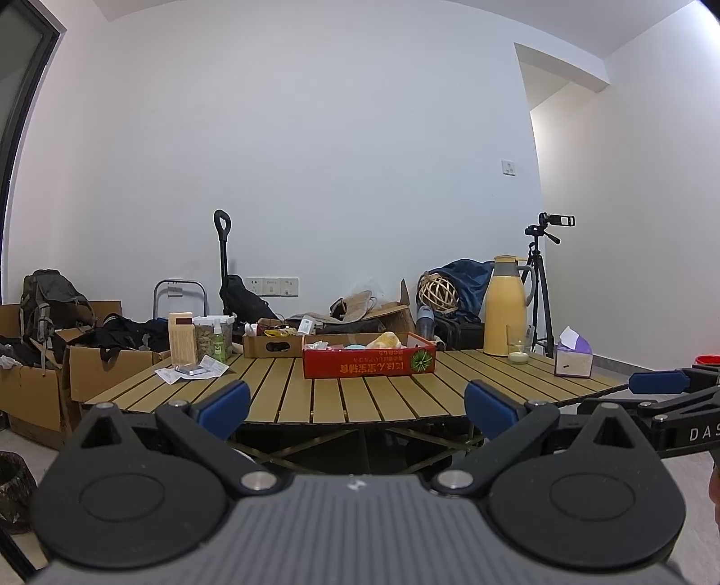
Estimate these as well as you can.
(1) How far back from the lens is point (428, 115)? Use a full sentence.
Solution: From where the picture was taken, point (428, 115) is about 160.3 cm away.
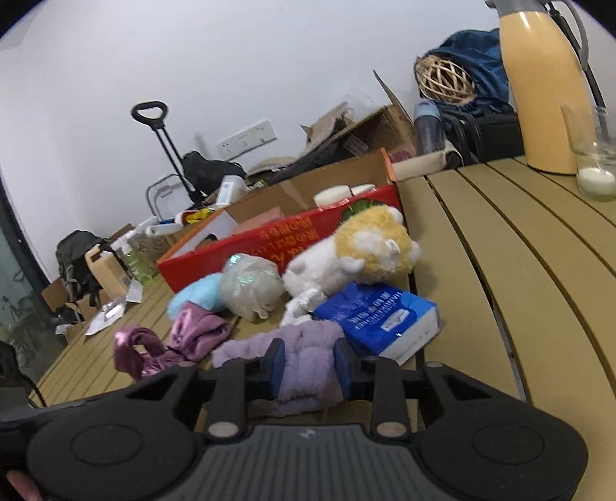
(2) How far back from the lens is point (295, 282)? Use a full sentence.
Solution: From where the picture was taken, point (295, 282) is about 25.1 cm away.
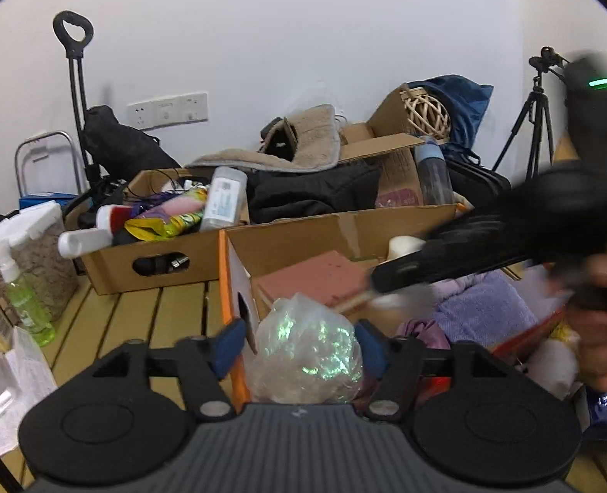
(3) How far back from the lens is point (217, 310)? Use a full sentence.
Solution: From where the picture was taken, point (217, 310) is about 29.1 cm away.
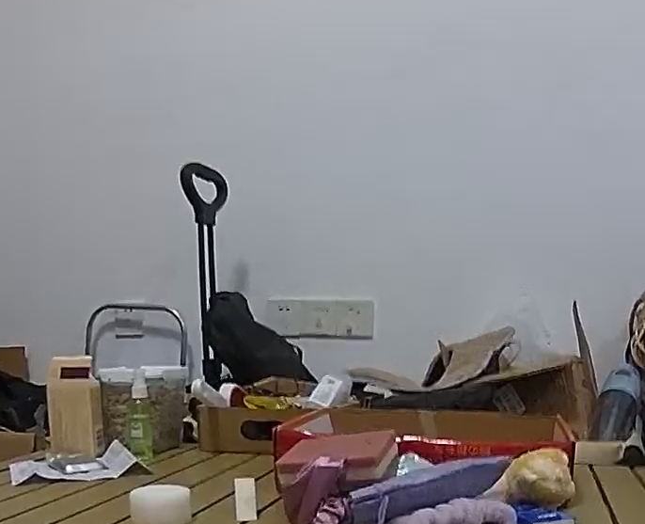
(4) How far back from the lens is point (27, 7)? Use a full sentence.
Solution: From where the picture was taken, point (27, 7) is about 193.1 cm away.
